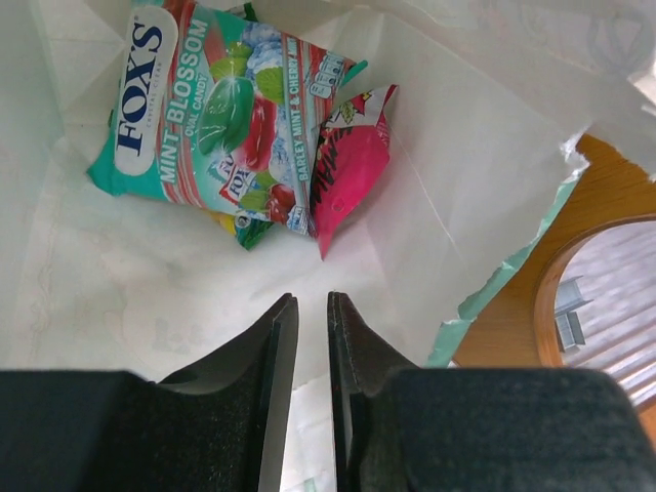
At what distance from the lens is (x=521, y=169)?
138 mm

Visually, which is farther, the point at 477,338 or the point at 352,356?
the point at 477,338

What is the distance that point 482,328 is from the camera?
0.178 meters

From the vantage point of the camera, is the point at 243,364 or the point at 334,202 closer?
the point at 243,364

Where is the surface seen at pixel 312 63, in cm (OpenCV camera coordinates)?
(-1.1, -10.7, 22.8)

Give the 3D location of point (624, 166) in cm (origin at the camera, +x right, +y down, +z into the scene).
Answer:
(7.8, -2.3, 10.6)

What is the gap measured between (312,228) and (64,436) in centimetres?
20.8

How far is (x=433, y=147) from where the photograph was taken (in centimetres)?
18.9

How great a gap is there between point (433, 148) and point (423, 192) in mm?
21

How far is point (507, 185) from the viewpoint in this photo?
14.3 cm

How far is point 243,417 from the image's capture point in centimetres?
6.1

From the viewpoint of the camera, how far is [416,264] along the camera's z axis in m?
0.196

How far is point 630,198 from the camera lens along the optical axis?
10.7 cm

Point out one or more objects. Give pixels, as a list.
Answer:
- pink packet (350,154)

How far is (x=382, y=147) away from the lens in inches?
8.29

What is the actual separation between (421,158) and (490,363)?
0.101 m

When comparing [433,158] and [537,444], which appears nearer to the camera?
[537,444]

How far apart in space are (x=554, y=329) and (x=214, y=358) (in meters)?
0.133
